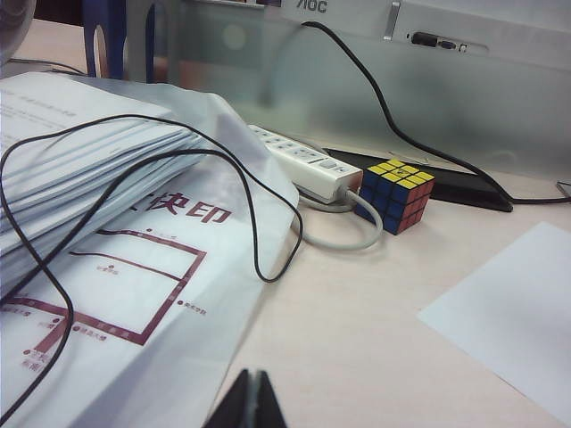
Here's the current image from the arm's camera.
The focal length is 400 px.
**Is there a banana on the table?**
No, there isn't.

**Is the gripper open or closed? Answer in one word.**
Closed

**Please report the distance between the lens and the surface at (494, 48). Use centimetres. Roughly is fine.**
roughly 69 cm

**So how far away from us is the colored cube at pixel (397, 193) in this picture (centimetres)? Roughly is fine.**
roughly 42 cm

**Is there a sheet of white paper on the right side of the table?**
Yes, there is.

